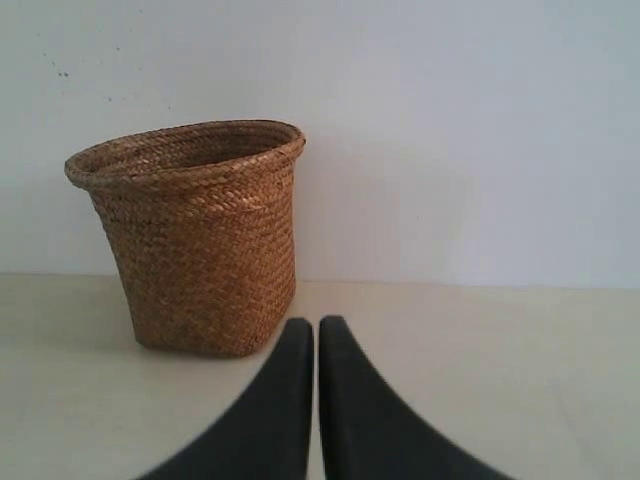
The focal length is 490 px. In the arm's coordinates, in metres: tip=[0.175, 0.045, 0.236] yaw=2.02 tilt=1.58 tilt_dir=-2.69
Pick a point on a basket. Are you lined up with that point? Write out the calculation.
Basket: pixel (201, 239)
Going straight down, the gripper lands: below the picture
Offset right in the picture ≈ -0.114 m
Offset up in the picture ≈ 0.338 m
Picture right, in the arm's axes = (cos(yaw), sin(yaw)) = (cos(2.02), sin(2.02)) = (-0.434, 0.901)
Picture up, in the arm's axes = (-sin(yaw), cos(yaw)) = (-0.901, -0.434)
Move = offset right * picture right + offset up * picture up = -0.114 * (-0.434, 0.901) + 0.338 * (-0.901, -0.434) = (-0.255, -0.249) m
New position = tip + move = (0.175, 0.045) + (-0.255, -0.249) = (-0.080, -0.204) m
Distance to move = sqrt((-0.255)^2 + (-0.249)^2) = 0.356 m
Lined up (within 0.02 m)? 0.356 >= 0.02, so no
